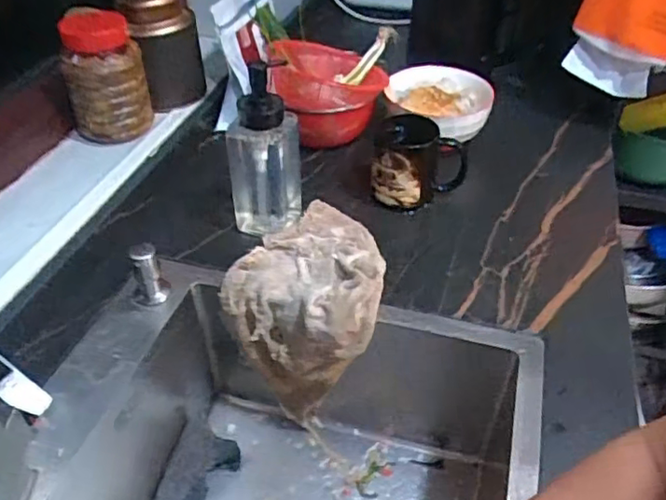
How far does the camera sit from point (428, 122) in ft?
2.559

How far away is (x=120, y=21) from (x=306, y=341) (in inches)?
18.88

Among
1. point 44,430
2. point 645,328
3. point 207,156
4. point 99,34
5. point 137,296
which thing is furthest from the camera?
point 645,328

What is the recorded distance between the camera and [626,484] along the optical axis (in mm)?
300

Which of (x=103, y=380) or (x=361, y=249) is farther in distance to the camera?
(x=361, y=249)

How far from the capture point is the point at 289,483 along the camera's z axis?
0.721m

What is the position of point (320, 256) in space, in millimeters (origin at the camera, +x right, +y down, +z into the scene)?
(-14, 8, 676)

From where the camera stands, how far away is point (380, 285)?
0.647m

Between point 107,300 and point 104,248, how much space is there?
73mm

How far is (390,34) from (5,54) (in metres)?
0.579

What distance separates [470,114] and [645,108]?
357mm

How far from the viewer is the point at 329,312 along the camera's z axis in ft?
2.097

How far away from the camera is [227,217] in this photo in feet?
2.635

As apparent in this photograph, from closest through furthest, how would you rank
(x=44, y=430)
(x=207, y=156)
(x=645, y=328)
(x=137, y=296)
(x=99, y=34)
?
(x=44, y=430)
(x=137, y=296)
(x=99, y=34)
(x=207, y=156)
(x=645, y=328)

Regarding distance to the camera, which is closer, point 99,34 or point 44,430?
point 44,430

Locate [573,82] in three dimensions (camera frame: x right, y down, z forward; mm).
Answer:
(360, -251, 910)

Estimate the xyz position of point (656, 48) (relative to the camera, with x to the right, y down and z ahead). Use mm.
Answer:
(436, -271, 819)

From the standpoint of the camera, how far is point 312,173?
852 millimetres

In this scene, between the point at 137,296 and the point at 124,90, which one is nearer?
the point at 137,296

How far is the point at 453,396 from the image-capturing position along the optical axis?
0.743 metres

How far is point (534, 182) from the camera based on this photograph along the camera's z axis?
0.840 metres

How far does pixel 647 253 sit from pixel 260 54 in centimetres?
85.1

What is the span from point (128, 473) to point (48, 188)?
0.353m
